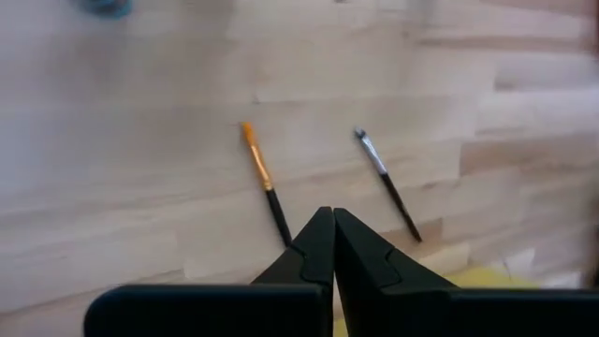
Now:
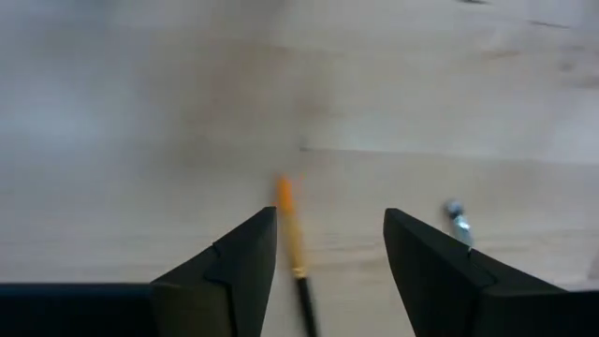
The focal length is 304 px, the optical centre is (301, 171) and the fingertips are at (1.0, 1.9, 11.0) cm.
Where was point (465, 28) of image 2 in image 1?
[339, 18]
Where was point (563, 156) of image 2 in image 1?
[418, 92]
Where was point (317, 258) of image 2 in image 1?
[278, 176]
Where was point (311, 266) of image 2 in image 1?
[275, 182]
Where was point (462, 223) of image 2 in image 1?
[367, 141]
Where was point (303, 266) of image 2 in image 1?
[269, 182]
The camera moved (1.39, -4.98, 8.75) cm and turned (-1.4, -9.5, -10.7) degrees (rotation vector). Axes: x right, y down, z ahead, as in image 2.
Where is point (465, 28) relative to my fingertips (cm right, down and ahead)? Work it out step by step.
Same point in image 1: (339, 18)
Lens distortion: small
Without the rotation = (339, 18) rotated by (1.4, 9.5, 10.7) degrees = (423, 17)
Disparity in x = 423 - 465 = -42 px
Pixels from centre = 423 - 301 = 122 px
Depth = (focal length * move right - pixels from centre * move ahead) / disparity = (304 * 1.39 - 122 * 8.75) / (-42) = (422.56 - 1067.5) / (-42) = -644.94 / (-42) = 15.4 cm
Right of the camera = (x - centre x) * depth / focal length = (465 - 301) * 15.4 / 304 = 8.3 cm
Down from the camera = (y - centre y) * depth / focal length = (28 - 171) * 15.4 / 304 = -7.2 cm
Offset = (right, down, depth) - fingertips = (8.3, -7.2, 15.4) - (1.0, 1.9, 11.0) = (7.3, -9.1, 4.4) cm
Is that point where the fingertips would close? no
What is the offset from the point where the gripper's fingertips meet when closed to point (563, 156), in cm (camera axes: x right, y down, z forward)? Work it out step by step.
Same point in image 1: (418, 92)
Lens distortion: small
Without the rotation = (418, 92) rotated by (1.4, 9.5, 10.7) degrees = (496, 107)
Disparity in x = 496 - 563 = -67 px
Pixels from centre = 496 - 301 = 195 px
Depth = (focal length * move right - pixels from centre * move ahead) / disparity = (304 * 1.39 - 195 * 8.75) / (-67) = (422.56 - 1706.25) / (-67) = -1283.69 / (-67) = 19.2 cm
Right of the camera: about 16.8 cm
Down from the camera: about -0.9 cm
Offset = (right, down, depth) - fingertips = (16.8, -0.9, 19.2) - (1.0, 1.9, 11.0) = (15.8, -2.8, 8.2) cm
Is that point where the fingertips would close? no
